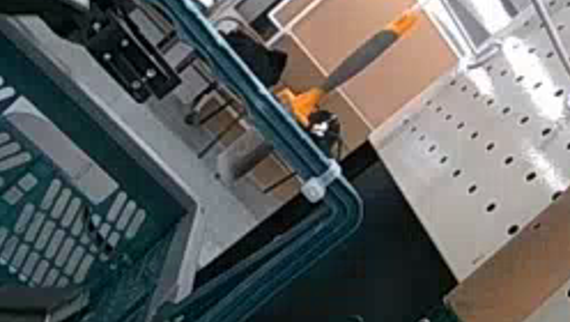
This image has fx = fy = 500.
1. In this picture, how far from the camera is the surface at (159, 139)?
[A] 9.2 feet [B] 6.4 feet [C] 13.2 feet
[A] 9.2 feet
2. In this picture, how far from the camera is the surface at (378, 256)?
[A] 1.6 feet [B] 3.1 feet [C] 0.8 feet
[A] 1.6 feet
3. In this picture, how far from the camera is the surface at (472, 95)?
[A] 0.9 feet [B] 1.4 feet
[B] 1.4 feet
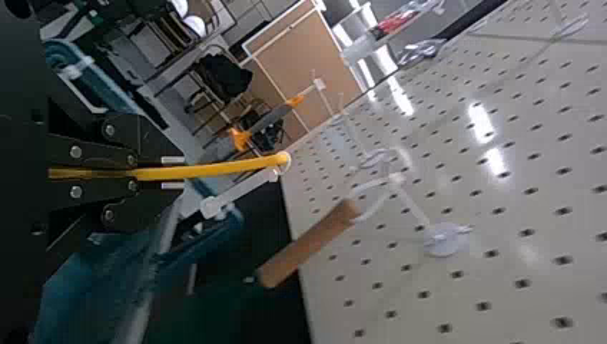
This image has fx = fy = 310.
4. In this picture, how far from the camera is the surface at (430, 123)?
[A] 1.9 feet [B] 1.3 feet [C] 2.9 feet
[B] 1.3 feet
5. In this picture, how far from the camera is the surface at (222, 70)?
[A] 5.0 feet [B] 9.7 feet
[B] 9.7 feet
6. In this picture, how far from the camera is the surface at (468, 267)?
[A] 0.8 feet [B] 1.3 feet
[A] 0.8 feet
